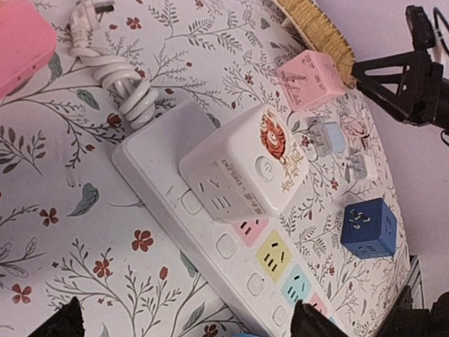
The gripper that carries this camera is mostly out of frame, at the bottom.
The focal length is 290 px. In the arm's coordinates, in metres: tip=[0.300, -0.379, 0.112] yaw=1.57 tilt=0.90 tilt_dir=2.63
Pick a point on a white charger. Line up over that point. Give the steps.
White charger: at (246, 171)
Going straight down, the gripper lands at: (107, 293)
Gap right in the picture: about 0.047 m
Gap up in the picture: about 0.069 m
Picture right, in the arm's axes = (cos(yaw), sin(yaw)) = (cos(1.57), sin(1.57)) = (0.001, 1.000)
Picture up, in the arm's axes = (-sin(yaw), cos(yaw)) = (-1.000, 0.001)
Move = gap right * picture right + gap up * picture up = 0.047 * (0.001, 1.000) + 0.069 * (-1.000, 0.001) = (-0.069, 0.047) m
Target = tip + move = (0.300, -0.379) + (-0.069, 0.047) = (0.231, -0.332) m
Distance to move = sqrt((-0.069)^2 + 0.047^2) = 0.083 m
Already lined up (within 0.02 m)? 0.083 >= 0.02, so no
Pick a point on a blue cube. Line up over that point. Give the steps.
Blue cube: at (370, 222)
Going straight down, the gripper lands at: (107, 293)
Gap right in the picture: about 0.302 m
Gap up in the picture: about 0.057 m
Picture right, in the arm's axes = (cos(yaw), sin(yaw)) = (cos(1.57), sin(1.57)) = (0.001, 1.000)
Picture up, in the arm's axes = (-sin(yaw), cos(yaw)) = (-1.000, 0.001)
Move = gap right * picture right + gap up * picture up = 0.302 * (0.001, 1.000) + 0.057 * (-1.000, 0.001) = (-0.057, 0.302) m
Target = tip + move = (0.300, -0.379) + (-0.057, 0.302) = (0.243, -0.077) m
Distance to move = sqrt((-0.057)^2 + 0.302^2) = 0.307 m
Already lined up (within 0.02 m)? 0.307 >= 0.02, so no
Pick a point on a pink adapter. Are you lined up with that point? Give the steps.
Pink adapter: at (310, 79)
Going straight down, the gripper lands at: (107, 293)
Gap right in the picture: about 0.203 m
Gap up in the picture: about 0.221 m
Picture right, in the arm's axes = (cos(yaw), sin(yaw)) = (cos(1.57), sin(1.57)) = (0.001, 1.000)
Picture up, in the arm's axes = (-sin(yaw), cos(yaw)) = (-1.000, 0.001)
Move = gap right * picture right + gap up * picture up = 0.203 * (0.001, 1.000) + 0.221 * (-1.000, 0.001) = (-0.221, 0.203) m
Target = tip + move = (0.300, -0.379) + (-0.221, 0.203) = (0.079, -0.176) m
Distance to move = sqrt((-0.221)^2 + 0.203^2) = 0.300 m
Lined up (within 0.02 m)? 0.300 >= 0.02, so no
